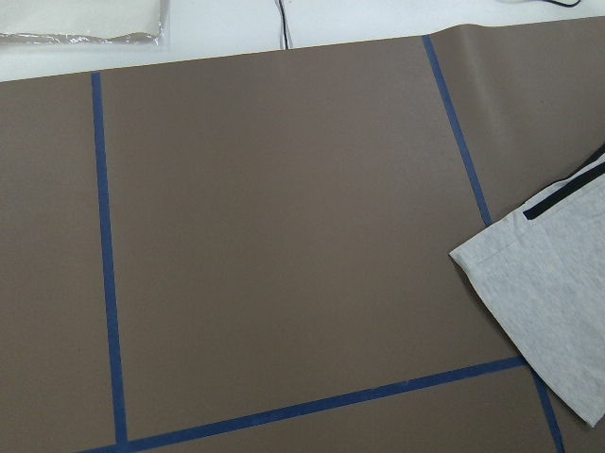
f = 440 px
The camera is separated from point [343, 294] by 0.446 m.
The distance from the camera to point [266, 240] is 0.457 m.
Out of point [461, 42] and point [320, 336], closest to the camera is point [320, 336].
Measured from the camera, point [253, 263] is 0.448 m away.
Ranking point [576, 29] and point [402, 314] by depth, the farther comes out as point [576, 29].
